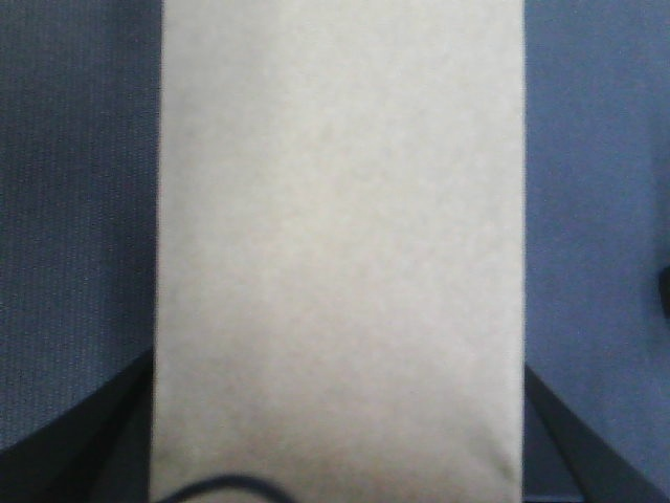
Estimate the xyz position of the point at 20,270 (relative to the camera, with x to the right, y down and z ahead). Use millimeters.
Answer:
(-102, 13, 176)

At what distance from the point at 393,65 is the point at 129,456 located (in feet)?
0.243

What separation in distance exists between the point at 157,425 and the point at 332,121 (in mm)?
51

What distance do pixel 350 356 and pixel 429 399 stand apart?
0.042ft

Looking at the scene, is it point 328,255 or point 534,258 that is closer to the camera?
point 328,255

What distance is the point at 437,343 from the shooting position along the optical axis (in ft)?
0.247

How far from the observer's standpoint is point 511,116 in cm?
7.9

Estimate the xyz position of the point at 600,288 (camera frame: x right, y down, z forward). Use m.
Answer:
(0.161, 0.033, 0.305)

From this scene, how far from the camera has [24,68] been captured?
182 millimetres

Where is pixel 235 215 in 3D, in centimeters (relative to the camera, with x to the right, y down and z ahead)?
(-1.3, -0.2, 7.7)

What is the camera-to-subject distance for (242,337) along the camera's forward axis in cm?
7.5

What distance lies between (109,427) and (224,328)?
0.075 feet

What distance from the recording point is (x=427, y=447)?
0.240 feet

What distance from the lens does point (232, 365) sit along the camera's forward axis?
0.246 ft

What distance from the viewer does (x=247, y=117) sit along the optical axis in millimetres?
78

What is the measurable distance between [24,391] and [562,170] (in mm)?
299

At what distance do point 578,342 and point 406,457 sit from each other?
27.2 centimetres

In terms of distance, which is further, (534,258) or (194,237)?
(534,258)

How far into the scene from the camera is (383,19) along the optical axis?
79mm

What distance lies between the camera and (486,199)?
0.254 ft
